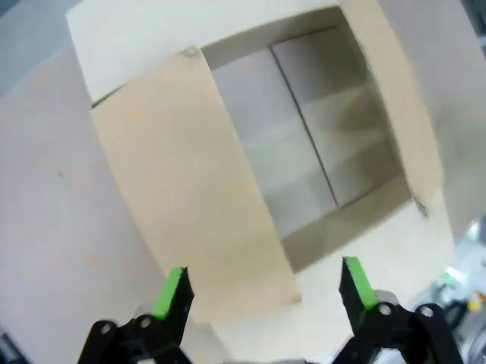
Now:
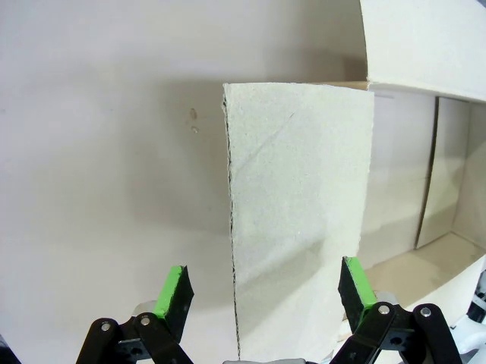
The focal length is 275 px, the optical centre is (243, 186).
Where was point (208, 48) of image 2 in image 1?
[51, 133]
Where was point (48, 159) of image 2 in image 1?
[8, 231]
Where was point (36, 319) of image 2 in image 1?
[40, 339]
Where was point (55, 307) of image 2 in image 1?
[45, 326]
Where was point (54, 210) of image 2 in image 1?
[20, 259]
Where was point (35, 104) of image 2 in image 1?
out of view
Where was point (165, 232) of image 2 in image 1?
[76, 256]
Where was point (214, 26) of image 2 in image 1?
[49, 119]
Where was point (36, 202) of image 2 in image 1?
[11, 257]
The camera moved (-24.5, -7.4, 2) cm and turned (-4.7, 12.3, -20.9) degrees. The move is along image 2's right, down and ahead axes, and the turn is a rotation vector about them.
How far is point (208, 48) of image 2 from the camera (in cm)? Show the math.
Same point in image 1: (51, 133)
Lens distortion: too large to triangulate
Depth ≈ 22.1 cm
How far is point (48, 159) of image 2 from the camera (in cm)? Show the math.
Same point in image 1: (8, 231)
Lens distortion: too large to triangulate
Depth ≈ 20.6 cm
